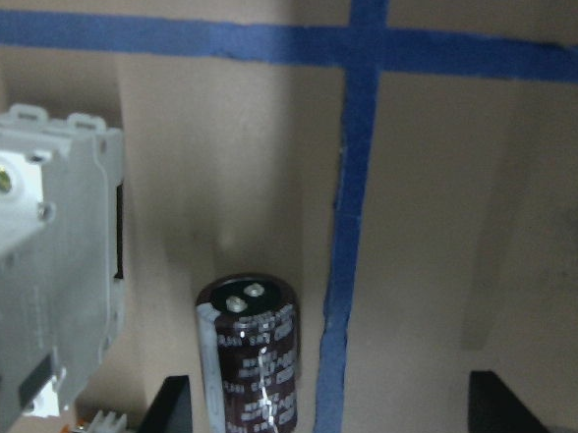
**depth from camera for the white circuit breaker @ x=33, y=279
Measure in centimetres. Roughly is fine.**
The white circuit breaker @ x=33, y=279 sits about 11cm away.

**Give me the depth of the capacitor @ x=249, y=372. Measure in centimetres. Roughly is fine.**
It's roughly 13cm from the lens.

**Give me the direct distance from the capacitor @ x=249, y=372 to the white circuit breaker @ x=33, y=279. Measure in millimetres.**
I'd say 63mm.

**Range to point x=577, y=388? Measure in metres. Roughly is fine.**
I'd say 0.16m.

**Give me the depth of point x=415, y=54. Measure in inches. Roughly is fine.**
Somewhere near 5in.

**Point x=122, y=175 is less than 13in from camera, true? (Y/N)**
Y.

